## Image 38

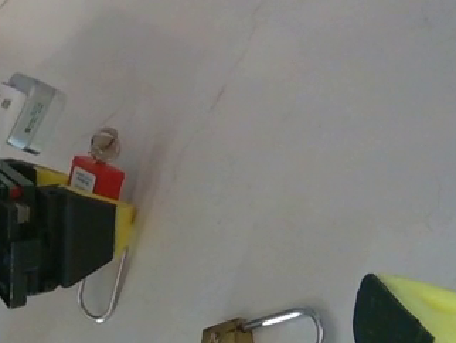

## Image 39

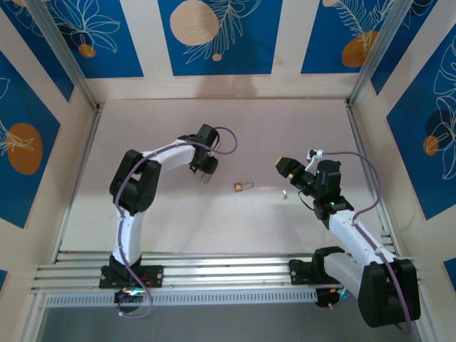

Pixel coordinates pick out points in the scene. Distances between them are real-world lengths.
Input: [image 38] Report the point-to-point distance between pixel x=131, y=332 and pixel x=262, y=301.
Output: 112 millimeters
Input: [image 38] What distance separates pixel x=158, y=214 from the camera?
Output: 370 millimeters
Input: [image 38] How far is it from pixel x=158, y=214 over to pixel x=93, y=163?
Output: 57 millimeters
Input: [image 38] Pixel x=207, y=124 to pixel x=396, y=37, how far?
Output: 131 millimeters
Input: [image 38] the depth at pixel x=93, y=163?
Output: 379 millimeters
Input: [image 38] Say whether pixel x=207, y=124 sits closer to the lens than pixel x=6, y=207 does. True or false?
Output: False
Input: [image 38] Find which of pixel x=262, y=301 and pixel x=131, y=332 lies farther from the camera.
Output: Pixel x=131, y=332
